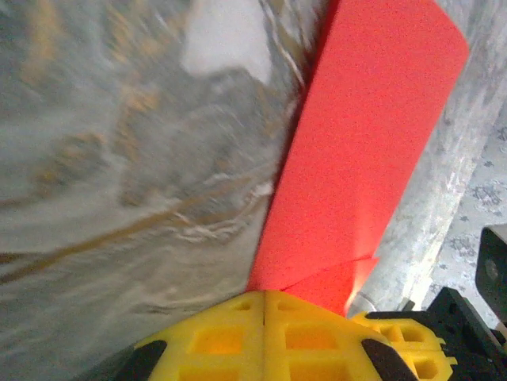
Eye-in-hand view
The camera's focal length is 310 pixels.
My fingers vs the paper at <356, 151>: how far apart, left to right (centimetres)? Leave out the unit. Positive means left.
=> -3.1
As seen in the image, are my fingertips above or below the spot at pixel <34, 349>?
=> above
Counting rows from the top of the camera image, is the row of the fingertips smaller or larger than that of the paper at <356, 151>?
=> larger
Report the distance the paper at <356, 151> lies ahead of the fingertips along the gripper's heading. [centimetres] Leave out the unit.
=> 3.0
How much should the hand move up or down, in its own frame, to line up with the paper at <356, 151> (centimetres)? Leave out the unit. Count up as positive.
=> 3.9
